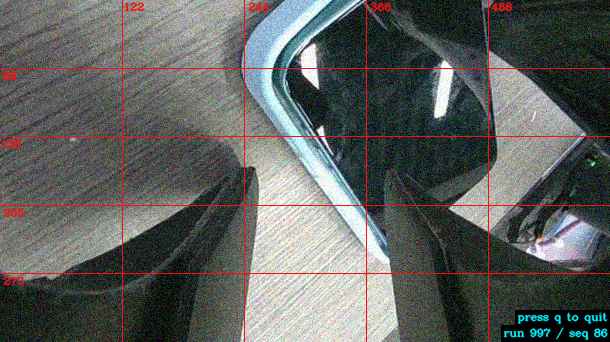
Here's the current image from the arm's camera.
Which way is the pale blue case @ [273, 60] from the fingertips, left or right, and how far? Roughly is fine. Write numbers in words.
left eleven millimetres

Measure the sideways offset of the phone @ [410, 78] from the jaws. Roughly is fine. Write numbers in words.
right thirty millimetres

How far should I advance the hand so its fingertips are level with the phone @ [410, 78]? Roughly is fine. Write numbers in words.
thirty millimetres

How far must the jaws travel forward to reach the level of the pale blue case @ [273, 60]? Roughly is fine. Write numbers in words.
nine millimetres

